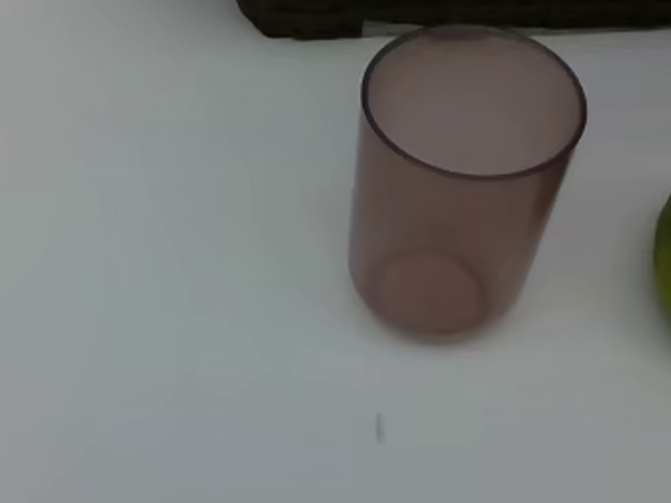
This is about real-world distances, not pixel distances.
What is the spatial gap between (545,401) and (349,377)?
0.068m

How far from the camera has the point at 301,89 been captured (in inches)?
20.51

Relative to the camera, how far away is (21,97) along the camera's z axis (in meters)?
0.505

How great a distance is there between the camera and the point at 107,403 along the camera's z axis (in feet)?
1.362

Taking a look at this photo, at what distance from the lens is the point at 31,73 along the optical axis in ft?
1.690

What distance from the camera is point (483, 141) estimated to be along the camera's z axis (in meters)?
0.402

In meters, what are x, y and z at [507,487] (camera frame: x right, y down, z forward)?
(0.057, 0.079, 0.408)

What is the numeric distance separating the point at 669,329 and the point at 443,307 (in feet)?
0.304

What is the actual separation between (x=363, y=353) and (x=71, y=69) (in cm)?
18.8

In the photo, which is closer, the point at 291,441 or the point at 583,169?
the point at 291,441

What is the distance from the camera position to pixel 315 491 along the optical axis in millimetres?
401

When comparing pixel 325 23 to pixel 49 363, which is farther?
pixel 325 23

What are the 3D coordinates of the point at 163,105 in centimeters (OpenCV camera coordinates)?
(-7.2, -6.2, 50.9)

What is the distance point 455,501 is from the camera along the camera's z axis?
0.403 m

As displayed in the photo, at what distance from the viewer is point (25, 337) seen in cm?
43.0

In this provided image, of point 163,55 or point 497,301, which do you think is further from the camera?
point 163,55

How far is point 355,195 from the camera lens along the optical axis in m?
0.414

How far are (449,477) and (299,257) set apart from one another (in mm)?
105

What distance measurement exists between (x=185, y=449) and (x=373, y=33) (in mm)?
220

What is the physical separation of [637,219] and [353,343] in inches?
5.08

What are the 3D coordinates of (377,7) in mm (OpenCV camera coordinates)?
(17, -104, 523)
